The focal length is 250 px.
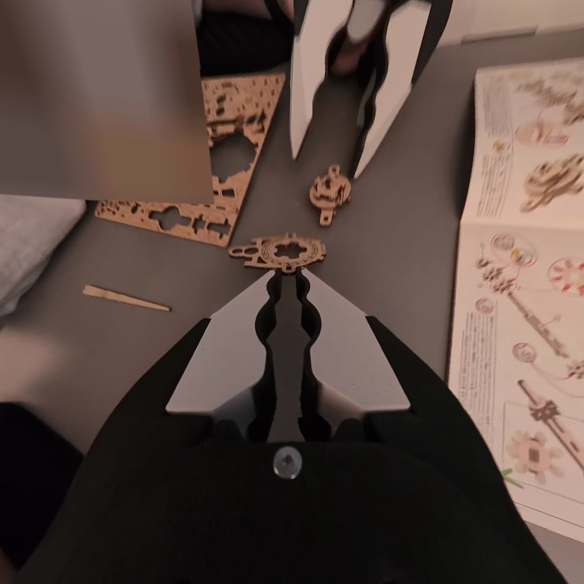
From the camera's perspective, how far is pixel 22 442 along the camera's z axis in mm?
178

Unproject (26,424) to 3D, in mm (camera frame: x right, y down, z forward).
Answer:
(-206, 102, 189)

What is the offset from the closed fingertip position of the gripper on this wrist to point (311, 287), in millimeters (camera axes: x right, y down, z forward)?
(10, 11, -40)

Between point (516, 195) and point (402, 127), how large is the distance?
10.4 centimetres

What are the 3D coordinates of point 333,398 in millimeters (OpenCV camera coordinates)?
(11, 29, 67)

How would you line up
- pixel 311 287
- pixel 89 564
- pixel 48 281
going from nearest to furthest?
pixel 89 564 < pixel 311 287 < pixel 48 281

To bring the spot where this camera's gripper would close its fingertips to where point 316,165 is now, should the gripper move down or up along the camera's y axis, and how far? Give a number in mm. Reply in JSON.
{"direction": "up", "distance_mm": 97}

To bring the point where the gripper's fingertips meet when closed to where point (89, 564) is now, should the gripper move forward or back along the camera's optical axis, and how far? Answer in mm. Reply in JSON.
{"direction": "back", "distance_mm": 115}

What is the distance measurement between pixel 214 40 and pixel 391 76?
0.247 m

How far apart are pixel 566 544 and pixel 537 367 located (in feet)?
0.238

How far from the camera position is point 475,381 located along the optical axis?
132 millimetres

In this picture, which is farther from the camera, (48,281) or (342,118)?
(48,281)

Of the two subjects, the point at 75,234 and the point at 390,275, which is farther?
the point at 75,234

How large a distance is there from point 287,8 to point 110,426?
30.3 centimetres

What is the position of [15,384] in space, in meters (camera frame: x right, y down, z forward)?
(-0.244, 0.082, 0.216)

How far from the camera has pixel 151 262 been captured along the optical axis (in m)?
0.225

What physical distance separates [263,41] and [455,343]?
0.351 m

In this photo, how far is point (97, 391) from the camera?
192 millimetres

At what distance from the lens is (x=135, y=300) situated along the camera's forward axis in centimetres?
20.9

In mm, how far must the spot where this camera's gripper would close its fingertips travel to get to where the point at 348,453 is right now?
113

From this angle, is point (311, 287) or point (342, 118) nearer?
point (311, 287)

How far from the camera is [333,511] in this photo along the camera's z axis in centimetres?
4.4

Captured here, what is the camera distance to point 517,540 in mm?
43

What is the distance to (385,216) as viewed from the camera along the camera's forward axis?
17.9cm

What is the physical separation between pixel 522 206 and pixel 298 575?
202mm

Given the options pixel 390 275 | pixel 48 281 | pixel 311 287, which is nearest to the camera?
pixel 311 287

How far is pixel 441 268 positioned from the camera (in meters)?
0.157
